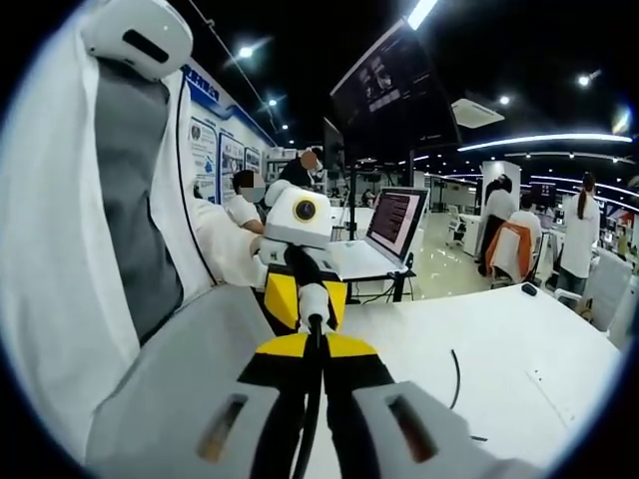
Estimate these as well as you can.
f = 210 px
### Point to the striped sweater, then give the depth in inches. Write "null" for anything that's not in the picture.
null

### Measure how far the surface at x=392, y=264 and the laptop screen at x=394, y=223 are from each other. Give it in inches. Number only. Write "null" for anything that's not in the picture.
6.0

